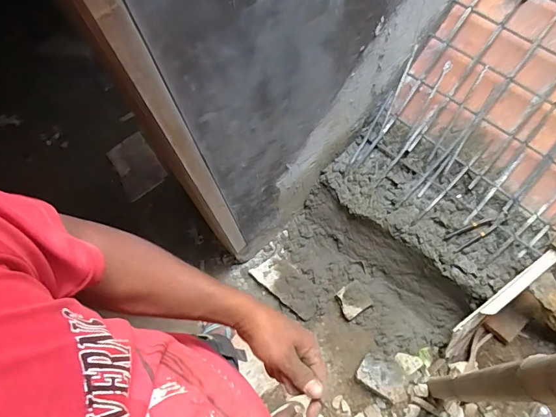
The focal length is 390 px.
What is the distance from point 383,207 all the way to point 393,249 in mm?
157

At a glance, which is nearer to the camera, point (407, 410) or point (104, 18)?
point (104, 18)

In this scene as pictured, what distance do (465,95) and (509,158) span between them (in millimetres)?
259

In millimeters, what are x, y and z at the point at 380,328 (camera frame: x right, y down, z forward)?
(367, 430, 1420)

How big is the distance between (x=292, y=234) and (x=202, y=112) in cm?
89.5

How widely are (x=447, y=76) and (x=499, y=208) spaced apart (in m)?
0.491

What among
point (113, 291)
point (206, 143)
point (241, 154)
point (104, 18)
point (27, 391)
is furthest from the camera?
point (241, 154)

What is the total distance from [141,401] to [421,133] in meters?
1.365

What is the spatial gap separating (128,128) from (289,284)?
1.148 meters

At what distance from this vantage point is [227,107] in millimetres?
832

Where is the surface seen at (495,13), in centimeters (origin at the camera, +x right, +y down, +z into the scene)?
(73.8, -66.3, 134.9)

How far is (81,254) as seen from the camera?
1.235ft

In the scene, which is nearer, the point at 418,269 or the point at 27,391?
the point at 27,391

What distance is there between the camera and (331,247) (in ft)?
5.131

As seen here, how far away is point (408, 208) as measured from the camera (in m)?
1.399

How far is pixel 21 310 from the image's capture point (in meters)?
0.227

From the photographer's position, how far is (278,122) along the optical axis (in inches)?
40.56

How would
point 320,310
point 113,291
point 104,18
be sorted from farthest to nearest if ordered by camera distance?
point 320,310 > point 104,18 > point 113,291

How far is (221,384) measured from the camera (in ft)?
1.271

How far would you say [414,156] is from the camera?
145.7cm

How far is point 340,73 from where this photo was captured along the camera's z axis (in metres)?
1.111

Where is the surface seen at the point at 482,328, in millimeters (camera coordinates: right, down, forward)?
(739, 436, 1436)

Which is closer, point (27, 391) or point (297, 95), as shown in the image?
point (27, 391)
